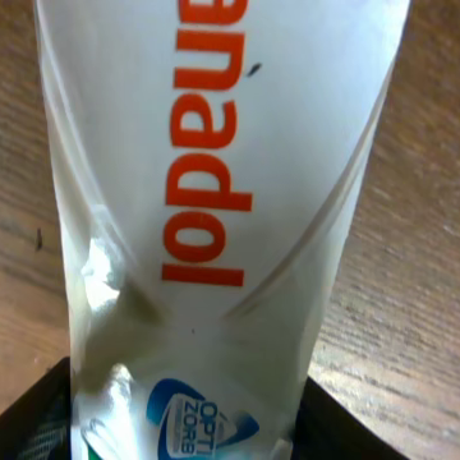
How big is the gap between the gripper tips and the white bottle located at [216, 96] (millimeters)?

64 millimeters

